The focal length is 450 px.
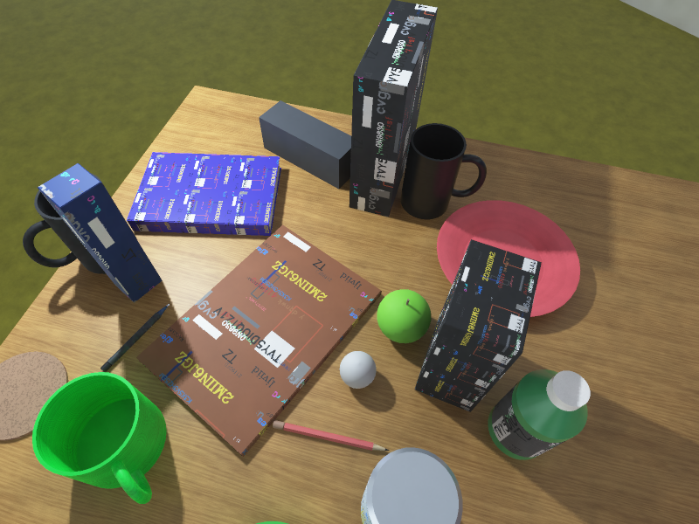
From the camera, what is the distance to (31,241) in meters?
0.502

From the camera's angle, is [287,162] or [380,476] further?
[287,162]

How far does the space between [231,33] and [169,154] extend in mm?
2145

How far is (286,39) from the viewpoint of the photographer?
2453 mm

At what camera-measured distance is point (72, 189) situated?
0.418 m

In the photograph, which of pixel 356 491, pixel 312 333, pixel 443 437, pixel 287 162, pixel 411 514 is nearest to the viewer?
pixel 411 514

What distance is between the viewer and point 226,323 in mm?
531

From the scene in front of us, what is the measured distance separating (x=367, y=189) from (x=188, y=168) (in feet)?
0.856

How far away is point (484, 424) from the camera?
0.484m

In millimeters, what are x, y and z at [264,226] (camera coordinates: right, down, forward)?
(-113, -47, 599)

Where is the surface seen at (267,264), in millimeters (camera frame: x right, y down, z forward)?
(-104, 3, 578)

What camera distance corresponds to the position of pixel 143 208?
1.992ft

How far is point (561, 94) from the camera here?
223.9 cm

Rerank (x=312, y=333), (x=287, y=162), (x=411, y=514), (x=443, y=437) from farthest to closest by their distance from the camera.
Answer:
1. (x=287, y=162)
2. (x=312, y=333)
3. (x=443, y=437)
4. (x=411, y=514)

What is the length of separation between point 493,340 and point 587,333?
0.845 feet

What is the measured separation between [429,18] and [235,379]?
0.470 m

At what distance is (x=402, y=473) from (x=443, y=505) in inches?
1.45

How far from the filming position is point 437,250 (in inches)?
22.94

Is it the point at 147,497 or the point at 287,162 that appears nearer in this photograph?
the point at 147,497

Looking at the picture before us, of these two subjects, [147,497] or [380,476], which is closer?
[380,476]

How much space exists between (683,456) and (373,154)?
467mm

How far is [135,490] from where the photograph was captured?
387 mm

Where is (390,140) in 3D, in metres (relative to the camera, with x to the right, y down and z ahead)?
(0.047, -0.141, 0.525)
